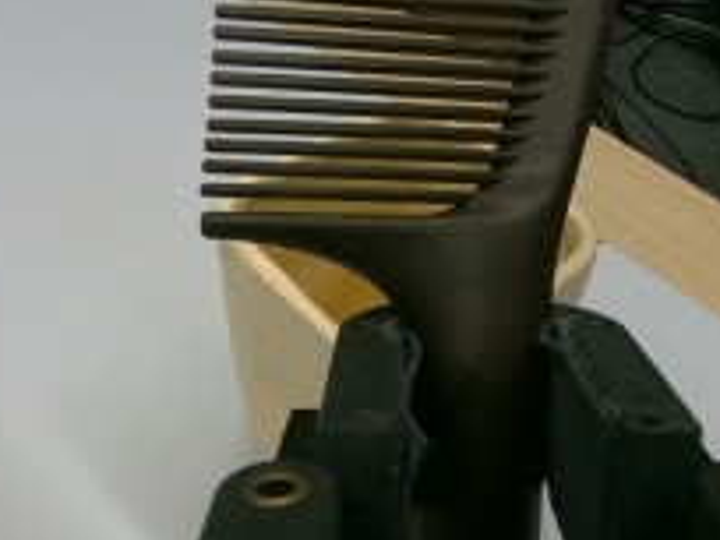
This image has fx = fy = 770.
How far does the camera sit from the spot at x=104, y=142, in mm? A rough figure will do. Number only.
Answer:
389
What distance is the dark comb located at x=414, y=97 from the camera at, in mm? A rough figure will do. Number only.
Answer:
98
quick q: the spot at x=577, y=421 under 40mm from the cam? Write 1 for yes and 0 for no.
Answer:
0
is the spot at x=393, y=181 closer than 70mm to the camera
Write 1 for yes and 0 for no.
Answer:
0
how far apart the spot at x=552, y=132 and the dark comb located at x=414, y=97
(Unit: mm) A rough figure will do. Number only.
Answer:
18
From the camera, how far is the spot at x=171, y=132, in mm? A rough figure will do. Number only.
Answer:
397
